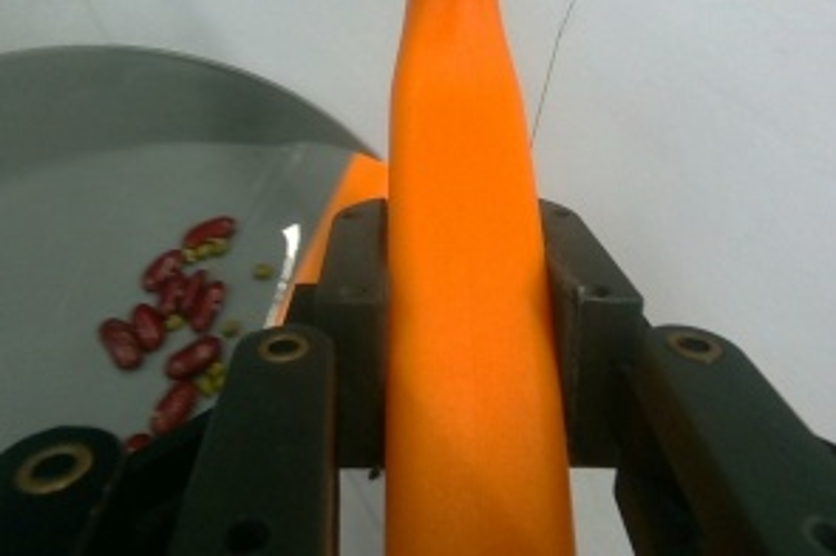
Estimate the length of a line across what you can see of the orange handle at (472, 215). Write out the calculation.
Real span ≈ 2.2 cm
Endpoints: (389, 215), (537, 215)
Span in the image = 537 - 389 = 148 px
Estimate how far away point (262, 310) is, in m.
0.185
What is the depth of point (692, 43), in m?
0.251
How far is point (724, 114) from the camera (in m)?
0.231
